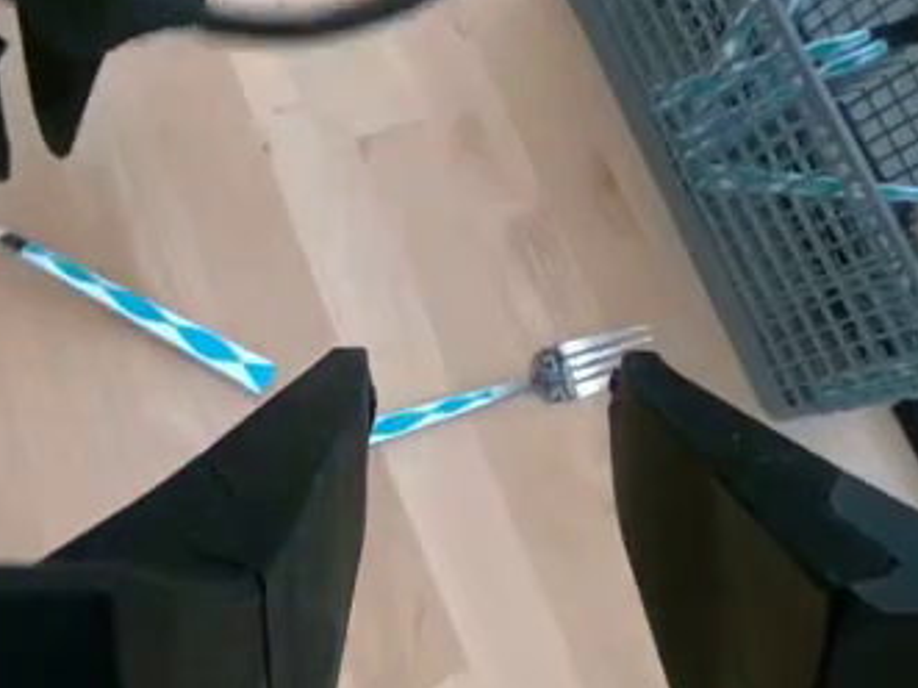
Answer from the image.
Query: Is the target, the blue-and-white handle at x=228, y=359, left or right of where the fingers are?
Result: Left.
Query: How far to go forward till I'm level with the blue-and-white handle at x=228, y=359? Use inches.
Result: 9.8 inches.
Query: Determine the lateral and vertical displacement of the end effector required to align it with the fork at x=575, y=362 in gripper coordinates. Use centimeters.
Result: 7.6 centimeters right, then 16.9 centimeters down.
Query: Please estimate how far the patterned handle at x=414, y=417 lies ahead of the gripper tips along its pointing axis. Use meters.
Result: 0.262 meters.
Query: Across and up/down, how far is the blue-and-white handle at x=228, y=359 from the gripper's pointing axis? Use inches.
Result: 3.4 inches left, then 5.4 inches down.
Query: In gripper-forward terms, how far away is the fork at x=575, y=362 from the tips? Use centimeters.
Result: 30.6 centimeters.
